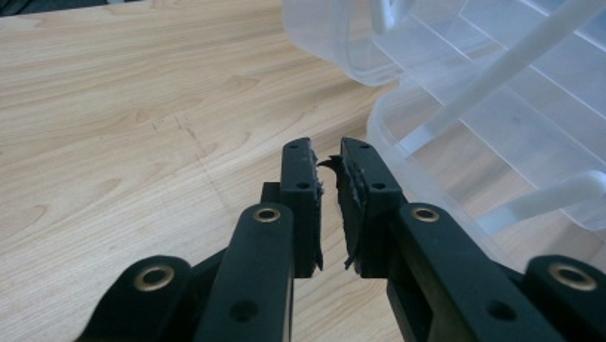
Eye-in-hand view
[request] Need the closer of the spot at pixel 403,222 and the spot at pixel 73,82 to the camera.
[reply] The spot at pixel 403,222.
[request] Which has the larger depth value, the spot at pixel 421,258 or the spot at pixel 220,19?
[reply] The spot at pixel 220,19.
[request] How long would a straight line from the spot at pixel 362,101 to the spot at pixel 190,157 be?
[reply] ~197 mm.
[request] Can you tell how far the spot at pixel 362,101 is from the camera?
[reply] ~363 mm.
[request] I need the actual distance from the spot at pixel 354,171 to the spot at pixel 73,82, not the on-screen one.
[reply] ~322 mm.
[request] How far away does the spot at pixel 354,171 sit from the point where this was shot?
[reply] ~97 mm.
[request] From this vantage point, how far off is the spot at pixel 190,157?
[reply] ~277 mm.
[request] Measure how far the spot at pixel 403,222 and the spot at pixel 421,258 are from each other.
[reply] ~11 mm.
